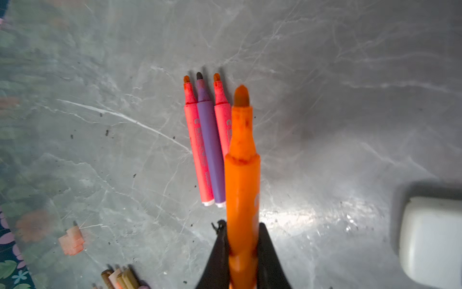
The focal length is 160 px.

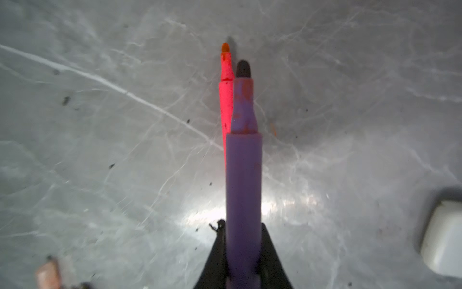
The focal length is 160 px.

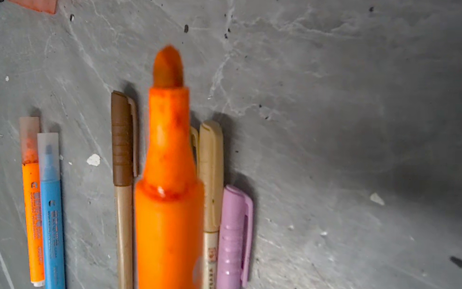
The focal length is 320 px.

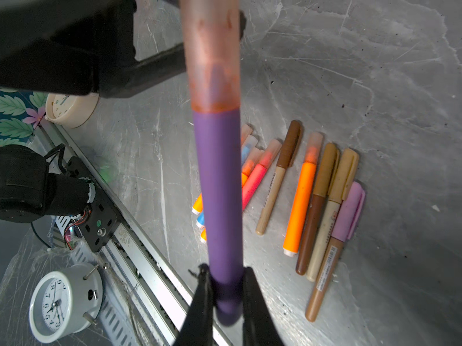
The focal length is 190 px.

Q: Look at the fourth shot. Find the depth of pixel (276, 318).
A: 21.3 centimeters
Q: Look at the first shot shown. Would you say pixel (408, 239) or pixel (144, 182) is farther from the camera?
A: Pixel (144, 182)
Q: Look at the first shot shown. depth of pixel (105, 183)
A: 26.1 centimeters
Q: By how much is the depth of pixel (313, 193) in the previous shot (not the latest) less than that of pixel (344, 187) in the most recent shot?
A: 3.7 centimeters
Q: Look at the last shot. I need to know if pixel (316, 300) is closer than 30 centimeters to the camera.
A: Yep
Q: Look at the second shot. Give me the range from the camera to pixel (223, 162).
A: 14.8 centimeters
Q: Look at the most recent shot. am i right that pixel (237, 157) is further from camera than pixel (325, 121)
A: Nope
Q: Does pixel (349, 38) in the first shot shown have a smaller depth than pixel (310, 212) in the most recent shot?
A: Yep
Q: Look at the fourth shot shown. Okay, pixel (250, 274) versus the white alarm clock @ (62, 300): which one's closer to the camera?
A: Pixel (250, 274)
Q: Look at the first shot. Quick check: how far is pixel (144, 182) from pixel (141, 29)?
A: 17.7 centimeters
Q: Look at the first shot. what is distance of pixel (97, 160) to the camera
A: 25.8 centimeters
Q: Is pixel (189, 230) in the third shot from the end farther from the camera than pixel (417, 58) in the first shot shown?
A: Yep
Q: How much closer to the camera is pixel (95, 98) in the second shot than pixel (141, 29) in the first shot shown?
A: 2.7 centimeters
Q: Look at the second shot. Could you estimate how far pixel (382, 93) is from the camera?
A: 12.1 centimeters
